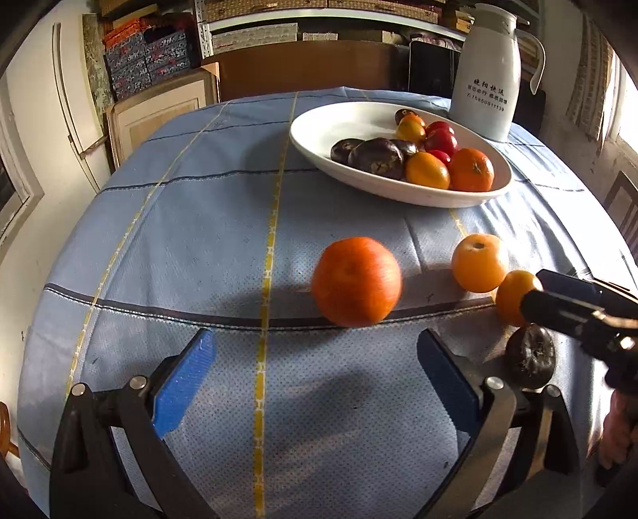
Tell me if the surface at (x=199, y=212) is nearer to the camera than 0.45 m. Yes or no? Yes.
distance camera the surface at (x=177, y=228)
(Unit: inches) 7.5 in.
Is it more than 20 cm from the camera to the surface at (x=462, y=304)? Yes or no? No.
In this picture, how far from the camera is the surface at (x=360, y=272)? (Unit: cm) 10.7 cm.
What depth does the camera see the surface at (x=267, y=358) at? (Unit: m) 0.124 m.
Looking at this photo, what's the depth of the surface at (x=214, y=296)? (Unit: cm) 14.9 cm.
